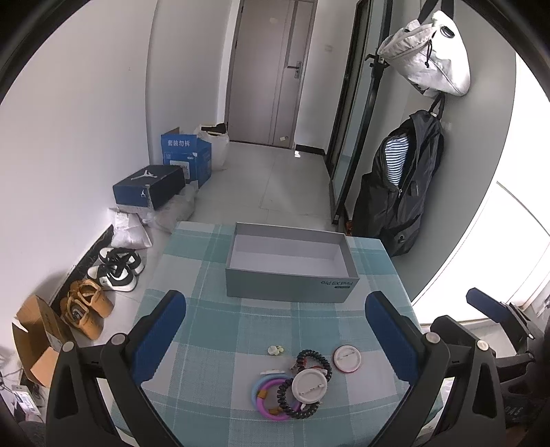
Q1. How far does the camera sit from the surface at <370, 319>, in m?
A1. 0.10 m.

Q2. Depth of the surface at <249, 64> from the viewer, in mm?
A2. 1801 mm.

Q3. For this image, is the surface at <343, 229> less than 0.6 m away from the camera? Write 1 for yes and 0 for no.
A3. 0

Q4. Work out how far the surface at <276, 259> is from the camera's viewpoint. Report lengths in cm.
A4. 36 cm.

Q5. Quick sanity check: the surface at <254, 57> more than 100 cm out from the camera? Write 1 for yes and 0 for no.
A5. 1

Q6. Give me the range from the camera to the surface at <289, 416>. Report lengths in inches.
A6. 6 in.

